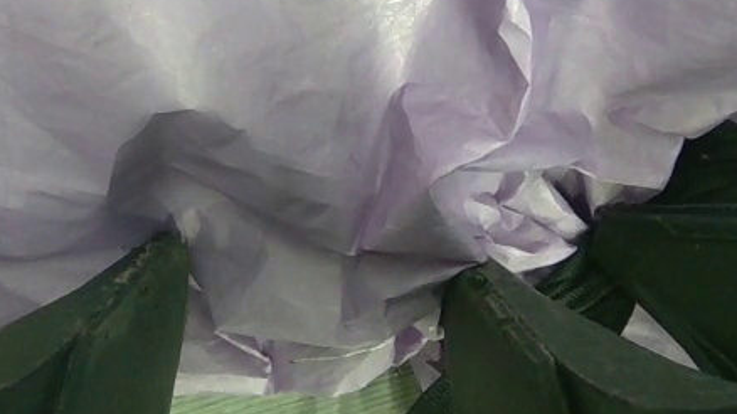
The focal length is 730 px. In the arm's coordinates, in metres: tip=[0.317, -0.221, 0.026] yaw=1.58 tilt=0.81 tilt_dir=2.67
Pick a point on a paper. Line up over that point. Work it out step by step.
Paper: at (281, 4)
Where the gripper would land: (307, 255)
Offset right in the picture: about -0.018 m
Offset up in the picture: about 0.049 m
Picture right, in the arm's axes = (cos(yaw), sin(yaw)) = (cos(1.58), sin(1.58)) = (-0.009, 1.000)
Picture up, in the arm's axes = (-sin(yaw), cos(yaw)) = (-1.000, -0.009)
Move = offset right * picture right + offset up * picture up = -0.018 * (-0.009, 1.000) + 0.049 * (-1.000, -0.009) = (-0.049, -0.018) m
New position = tip + move = (0.317, -0.221) + (-0.049, -0.018) = (0.268, -0.239) m
Length of the move = sqrt((-0.049)^2 + (-0.018)^2) = 0.052 m
Lined up before moving (within 0.02 m)? 0.052 >= 0.02, so no
